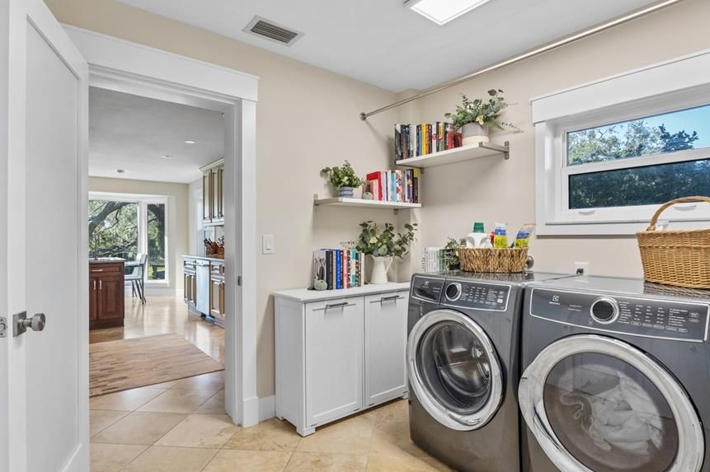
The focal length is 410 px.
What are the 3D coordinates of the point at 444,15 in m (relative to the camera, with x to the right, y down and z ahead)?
(0.49, -1.21, 2.22)

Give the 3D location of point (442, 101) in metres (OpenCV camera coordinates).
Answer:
(0.69, -1.05, 3.19)

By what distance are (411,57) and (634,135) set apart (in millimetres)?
1448

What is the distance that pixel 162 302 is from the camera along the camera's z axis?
25.2 ft

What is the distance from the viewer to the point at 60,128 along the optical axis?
5.60ft

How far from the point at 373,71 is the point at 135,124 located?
290cm

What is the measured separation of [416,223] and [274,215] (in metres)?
1.22

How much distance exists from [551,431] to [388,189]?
196cm

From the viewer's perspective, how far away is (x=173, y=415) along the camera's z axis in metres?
2.73

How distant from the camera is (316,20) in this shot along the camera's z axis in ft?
7.54

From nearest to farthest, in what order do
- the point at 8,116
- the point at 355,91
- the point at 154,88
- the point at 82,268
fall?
the point at 8,116 < the point at 82,268 < the point at 154,88 < the point at 355,91

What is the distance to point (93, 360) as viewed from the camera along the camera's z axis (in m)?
4.00

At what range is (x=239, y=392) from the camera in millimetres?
2545

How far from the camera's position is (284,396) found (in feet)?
8.37

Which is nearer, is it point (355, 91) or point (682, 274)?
point (682, 274)

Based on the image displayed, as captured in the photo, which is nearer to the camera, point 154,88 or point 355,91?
point 154,88

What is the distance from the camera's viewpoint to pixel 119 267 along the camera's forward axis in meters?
5.56

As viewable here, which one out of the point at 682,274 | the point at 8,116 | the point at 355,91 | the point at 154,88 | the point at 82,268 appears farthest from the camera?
the point at 355,91

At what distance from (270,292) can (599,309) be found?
6.18 ft

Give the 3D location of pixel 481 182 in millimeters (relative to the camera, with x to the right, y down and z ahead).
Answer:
(910, -382, 2892)

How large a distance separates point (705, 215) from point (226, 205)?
2625 millimetres

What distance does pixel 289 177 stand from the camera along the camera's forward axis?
2.76 meters

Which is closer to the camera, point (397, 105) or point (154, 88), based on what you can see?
point (154, 88)
